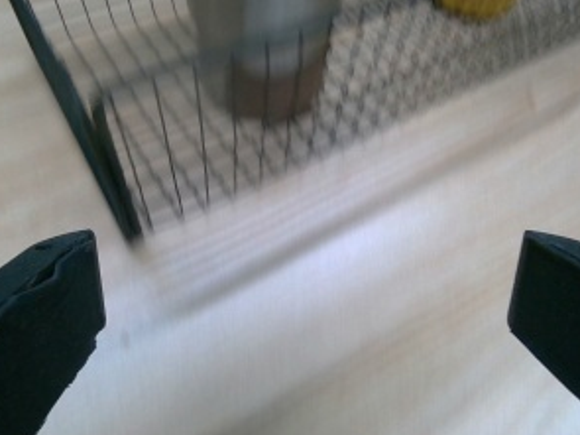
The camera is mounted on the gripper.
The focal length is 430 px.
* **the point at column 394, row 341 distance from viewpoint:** 0.17 m
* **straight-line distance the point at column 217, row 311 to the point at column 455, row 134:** 0.16 m
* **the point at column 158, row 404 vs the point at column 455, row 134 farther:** the point at column 455, row 134
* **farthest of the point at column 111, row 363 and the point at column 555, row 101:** the point at column 555, row 101
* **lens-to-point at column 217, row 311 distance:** 0.17 m
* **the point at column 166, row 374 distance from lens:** 0.15 m
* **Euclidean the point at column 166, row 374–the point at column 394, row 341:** 0.09 m
